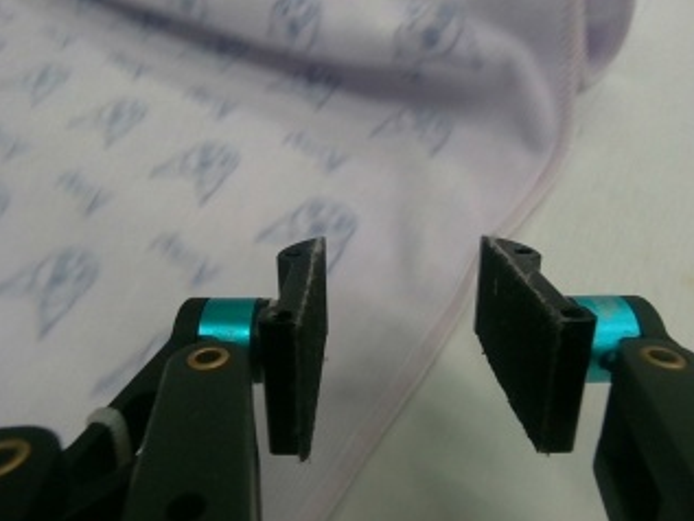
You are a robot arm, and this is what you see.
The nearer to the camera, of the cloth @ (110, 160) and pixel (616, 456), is pixel (616, 456).
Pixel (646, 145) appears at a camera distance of 0.167 metres.
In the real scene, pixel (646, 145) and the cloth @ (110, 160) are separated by 0.196 metres, point to point.
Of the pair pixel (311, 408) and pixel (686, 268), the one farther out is pixel (686, 268).
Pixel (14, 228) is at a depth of 0.161 metres.
